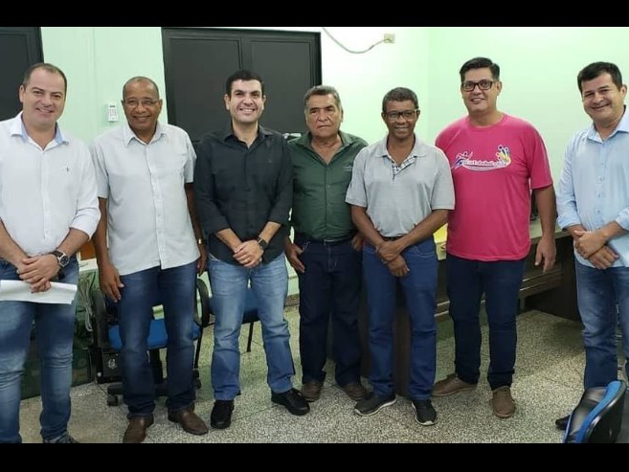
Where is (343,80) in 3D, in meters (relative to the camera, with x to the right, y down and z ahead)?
(0.23, -1.23, 4.78)

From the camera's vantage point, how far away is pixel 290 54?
4.58 metres

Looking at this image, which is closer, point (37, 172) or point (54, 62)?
point (37, 172)

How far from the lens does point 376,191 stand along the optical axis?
2622 millimetres

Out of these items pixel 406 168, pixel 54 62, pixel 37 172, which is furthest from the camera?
pixel 54 62

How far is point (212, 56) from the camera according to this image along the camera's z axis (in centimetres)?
426

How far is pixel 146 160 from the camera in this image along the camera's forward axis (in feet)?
8.11

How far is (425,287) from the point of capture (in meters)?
2.69

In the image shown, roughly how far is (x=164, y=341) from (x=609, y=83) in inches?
88.4

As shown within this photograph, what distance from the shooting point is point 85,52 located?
3.62 metres

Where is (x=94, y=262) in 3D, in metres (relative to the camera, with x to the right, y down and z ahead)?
(-1.18, 0.14, 3.23)

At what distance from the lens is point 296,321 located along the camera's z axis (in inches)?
168

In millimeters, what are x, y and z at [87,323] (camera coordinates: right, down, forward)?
(-1271, 488, 3377)

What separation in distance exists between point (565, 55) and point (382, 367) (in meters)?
2.72

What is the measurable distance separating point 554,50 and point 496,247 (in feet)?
7.46

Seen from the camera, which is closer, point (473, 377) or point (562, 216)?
point (562, 216)

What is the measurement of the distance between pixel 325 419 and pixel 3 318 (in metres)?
1.44

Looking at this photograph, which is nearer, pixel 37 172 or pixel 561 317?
pixel 37 172

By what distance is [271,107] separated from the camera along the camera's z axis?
4.53 metres

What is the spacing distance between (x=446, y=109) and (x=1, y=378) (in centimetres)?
400

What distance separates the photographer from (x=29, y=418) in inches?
114

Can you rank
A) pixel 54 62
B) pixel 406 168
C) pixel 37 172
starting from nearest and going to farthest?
pixel 37 172, pixel 406 168, pixel 54 62

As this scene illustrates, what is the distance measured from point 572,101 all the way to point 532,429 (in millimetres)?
2496
